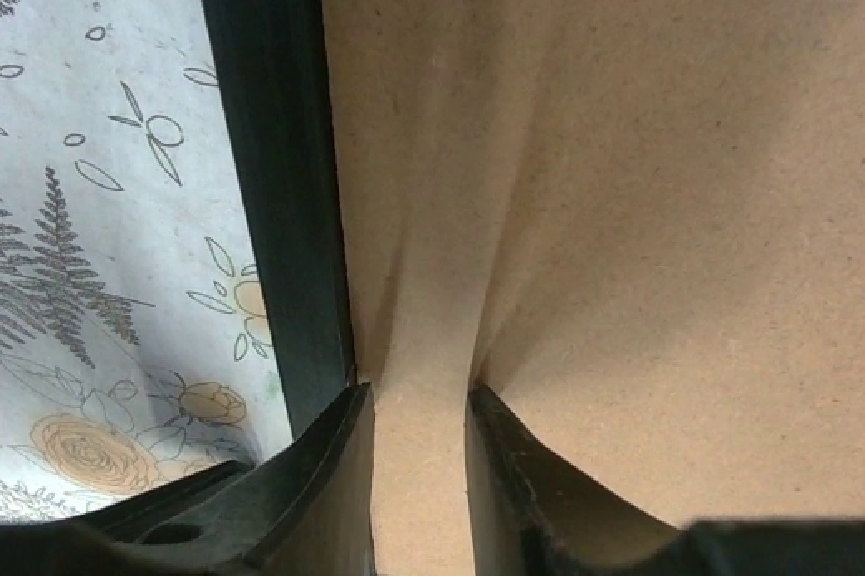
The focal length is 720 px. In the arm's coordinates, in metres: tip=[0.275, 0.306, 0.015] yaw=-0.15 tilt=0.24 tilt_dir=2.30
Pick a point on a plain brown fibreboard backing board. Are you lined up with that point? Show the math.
Plain brown fibreboard backing board: pixel (729, 138)
Going straight down, the gripper lands at: (421, 388)
Error right in the image ≈ 0.046 m
Error up in the image ≈ 0.063 m
Image right, in the arm's axes = (cos(yaw), sin(yaw)) = (cos(-0.15), sin(-0.15)) = (0.989, -0.149)
Image up, in the arm's axes = (-sin(yaw), cos(yaw)) = (0.149, 0.989)
Move = error right * image right + error up * image up = 0.046 * (0.989, -0.149) + 0.063 * (0.149, 0.989) = (0.055, 0.055) m
New position = tip + move = (0.275, 0.306) + (0.055, 0.055) = (0.330, 0.361) m
Length of the move = sqrt(0.055^2 + 0.055^2) = 0.078 m
Lined up (within 0.02 m)? 0.078 >= 0.02, so no
